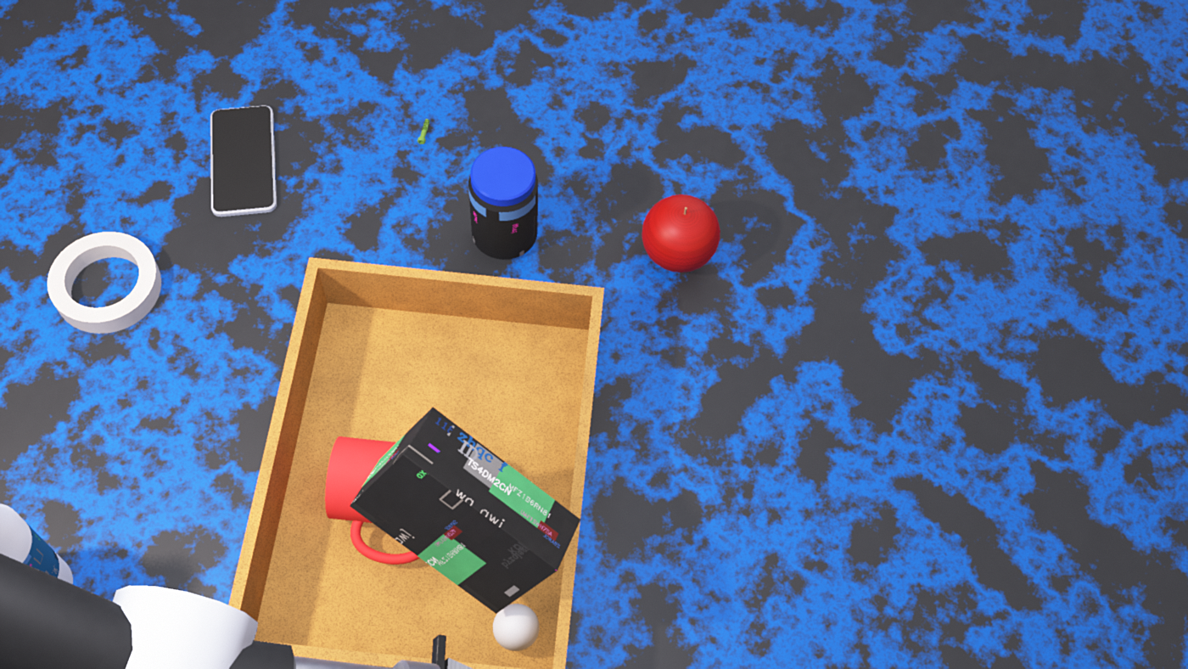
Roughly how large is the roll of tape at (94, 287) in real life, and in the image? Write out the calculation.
True span ≈ 10.8 cm
Edge pixels: (56, 307), (153, 258)
Span in the image = √((153 − 56)² + (307 − 258)²) = 109 px
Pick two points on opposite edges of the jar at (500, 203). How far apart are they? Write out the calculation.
True span ≈ 6.9 cm
Edge pixels: (469, 203), (537, 203)
Span in the image = 537 − 469 = 68 px
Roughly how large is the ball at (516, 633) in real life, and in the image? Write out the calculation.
True span ≈ 4.1 cm
Edge pixels: (516, 604), (516, 650)
Span in the image = 650 − 604 = 46 px
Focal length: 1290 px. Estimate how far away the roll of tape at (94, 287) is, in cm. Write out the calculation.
Depth = focal length × true span / span in the image = 1290 × 10.8 / 109 = 127.8 cm
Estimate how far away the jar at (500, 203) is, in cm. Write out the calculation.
Depth = focal length × true span / span in the image = 1290 × 6.9 / 68 = 130.9 cm
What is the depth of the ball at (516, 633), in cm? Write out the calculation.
Depth = focal length × true span / span in the image = 1290 × 4.1 / 46 = 115.0 cm
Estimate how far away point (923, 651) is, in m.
1.221
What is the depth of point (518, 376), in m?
1.335
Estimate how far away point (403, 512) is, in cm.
111.7
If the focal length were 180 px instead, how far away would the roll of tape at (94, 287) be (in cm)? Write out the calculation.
Depth = focal length × true span / span in the image = 180 × 10.8 / 109 = 17.8 cm
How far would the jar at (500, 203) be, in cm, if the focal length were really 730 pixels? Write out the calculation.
Depth = focal length × true span / span in the image = 730 × 6.9 / 68 = 74.1 cm
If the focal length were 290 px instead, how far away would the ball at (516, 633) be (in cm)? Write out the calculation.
Depth = focal length × true span / span in the image = 290 × 4.1 / 46 = 25.8 cm
